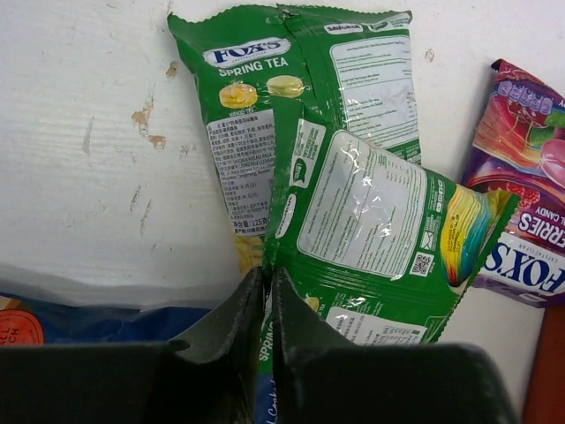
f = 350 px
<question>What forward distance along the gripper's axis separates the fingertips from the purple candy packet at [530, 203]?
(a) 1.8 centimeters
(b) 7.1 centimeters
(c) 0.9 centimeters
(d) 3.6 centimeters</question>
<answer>b</answer>
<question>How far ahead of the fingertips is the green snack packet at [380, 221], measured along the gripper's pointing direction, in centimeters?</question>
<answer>2.2 centimeters</answer>
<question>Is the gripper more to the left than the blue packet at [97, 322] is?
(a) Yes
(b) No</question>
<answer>b</answer>
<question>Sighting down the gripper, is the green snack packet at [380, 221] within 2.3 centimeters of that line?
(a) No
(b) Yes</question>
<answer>a</answer>
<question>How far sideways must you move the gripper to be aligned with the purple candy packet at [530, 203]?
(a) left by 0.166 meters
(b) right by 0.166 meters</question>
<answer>b</answer>
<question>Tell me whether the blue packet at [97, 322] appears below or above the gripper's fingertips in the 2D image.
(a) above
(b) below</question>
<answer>b</answer>
